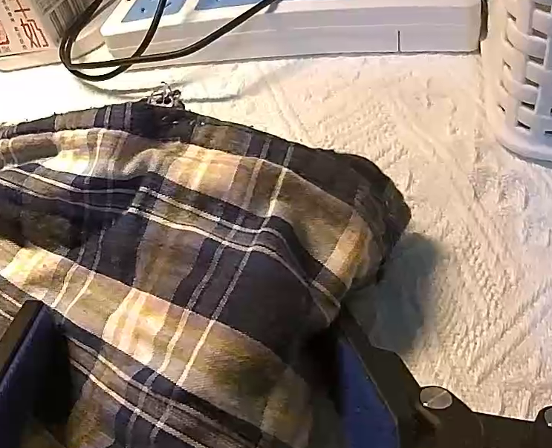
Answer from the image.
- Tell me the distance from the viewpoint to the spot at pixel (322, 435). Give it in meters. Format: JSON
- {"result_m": 0.11}
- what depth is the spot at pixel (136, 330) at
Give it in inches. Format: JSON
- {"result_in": 4}
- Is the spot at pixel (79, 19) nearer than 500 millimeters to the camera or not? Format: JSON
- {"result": true}
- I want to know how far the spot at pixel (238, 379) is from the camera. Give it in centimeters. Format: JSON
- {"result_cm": 9}
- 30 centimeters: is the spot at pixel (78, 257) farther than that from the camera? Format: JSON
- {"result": false}
